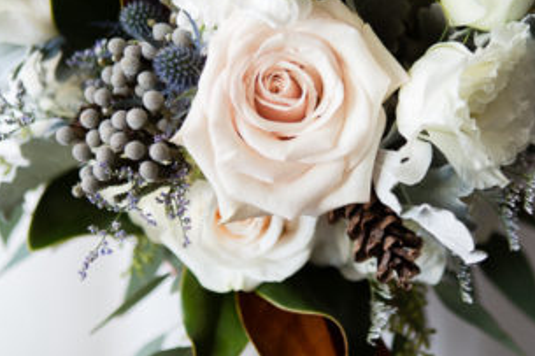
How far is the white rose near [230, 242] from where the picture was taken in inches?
Roughly 20.3 in.

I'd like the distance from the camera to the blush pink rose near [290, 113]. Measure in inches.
Roughly 18.8 in.

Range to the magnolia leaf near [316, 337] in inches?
Roughly 21.2 in.

